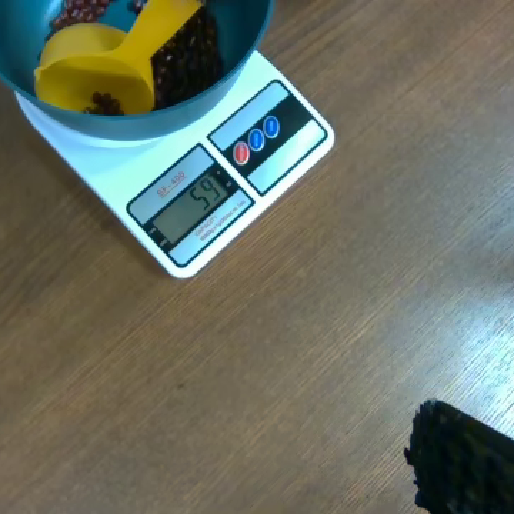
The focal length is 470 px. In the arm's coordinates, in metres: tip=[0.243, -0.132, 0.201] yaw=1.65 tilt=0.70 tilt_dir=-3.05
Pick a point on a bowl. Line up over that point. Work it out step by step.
Bowl: pixel (144, 124)
Going straight down, the gripper lands at: (205, 388)
Error right in the image ≈ -0.033 m
Error up in the image ≈ 0.139 m
Image right, in the arm's axes = (cos(yaw), sin(yaw)) = (cos(1.65), sin(1.65)) = (-0.079, 0.997)
Image up, in the arm's axes = (-sin(yaw), cos(yaw)) = (-0.997, -0.079)
Move = error right · image right + error up · image up = -0.033 · (-0.079, 0.997) + 0.139 · (-0.997, -0.079) = (-0.136, -0.044) m
Goal = tip + move = (0.243, -0.132) + (-0.136, -0.044) = (0.107, -0.176) m
Length of the move = √((-0.136)² + (-0.044)²) = 0.143 m
Lined up to begin with (within 0.02 m)? 0.143 ≥ 0.02, so no
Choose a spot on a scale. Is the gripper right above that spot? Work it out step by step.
Scale: pixel (219, 186)
Going straight down, the gripper lands at: (205, 388)
Error right in the image ≈ 0.009 m
Error up in the image ≈ 0.133 m
Image right, in the arm's axes = (cos(yaw), sin(yaw)) = (cos(1.65), sin(1.65)) = (-0.079, 0.997)
Image up, in the arm's axes = (-sin(yaw), cos(yaw)) = (-0.997, -0.079)
Move = error right · image right + error up · image up = 0.009 · (-0.079, 0.997) + 0.133 · (-0.997, -0.079) = (-0.133, -0.002) m
Goal = tip + move = (0.243, -0.132) + (-0.133, -0.002) = (0.110, -0.134) m
Length of the move = √((-0.133)² + (-0.002)²) = 0.133 m
Lined up (within 0.02 m)? 0.133 ≥ 0.02, so no
